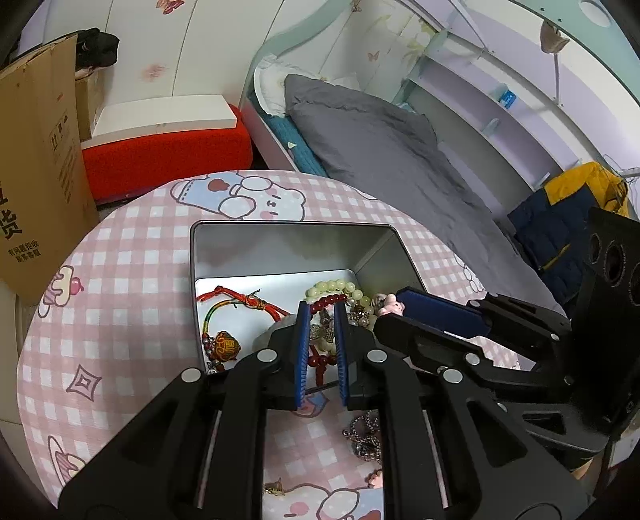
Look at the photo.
Less than 0.081 meters from the camera: is that where the tin box at <208, 256> is?
Answer:
no
Please compare pixel <223, 73> and the matt printed check tablecloth at <132, 256> and say which is nearer to the camera.
Answer:
That's the matt printed check tablecloth at <132, 256>.
Kindly provide the distance between the tin box at <208, 256> and the matt printed check tablecloth at <132, 256>.
Answer:
They're about 0.074 meters apart.
Let me know the depth of the small silver charm at <322, 333>.
Answer:
Somewhere near 0.172 meters.
